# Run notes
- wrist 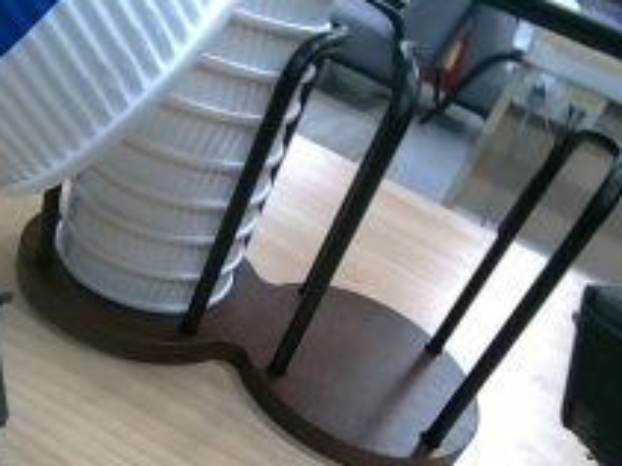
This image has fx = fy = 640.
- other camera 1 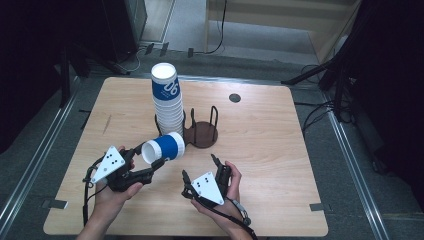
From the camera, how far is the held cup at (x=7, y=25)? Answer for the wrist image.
9.8 cm.

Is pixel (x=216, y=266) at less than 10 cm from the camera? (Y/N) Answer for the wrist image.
N

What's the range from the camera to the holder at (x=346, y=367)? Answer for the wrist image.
It's about 26.4 cm away.

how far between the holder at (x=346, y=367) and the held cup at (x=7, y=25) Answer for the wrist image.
Around 19.8 cm, point to point.

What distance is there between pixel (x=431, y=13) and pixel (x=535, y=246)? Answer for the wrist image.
About 208.3 cm.

